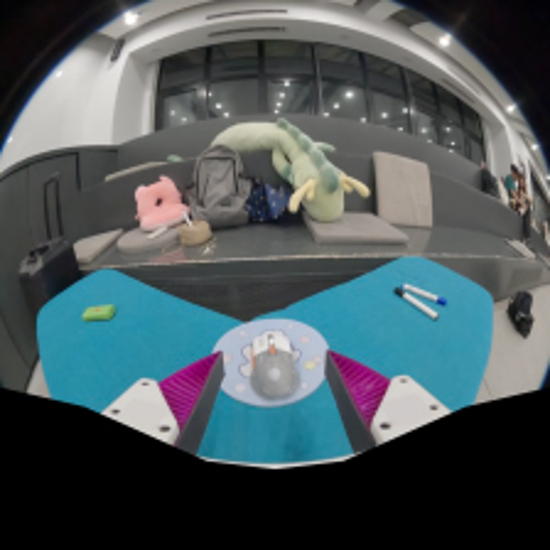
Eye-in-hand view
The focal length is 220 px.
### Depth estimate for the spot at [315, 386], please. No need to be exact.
0.28 metres from the camera.

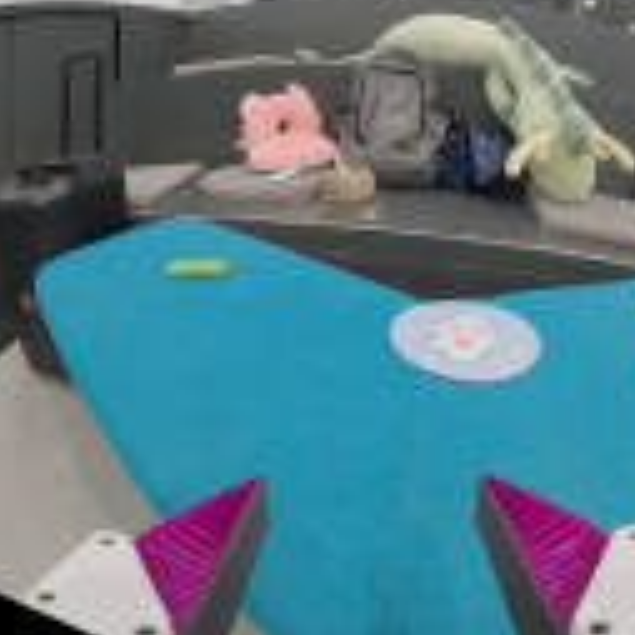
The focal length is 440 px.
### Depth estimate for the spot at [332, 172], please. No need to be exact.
1.15 metres from the camera.

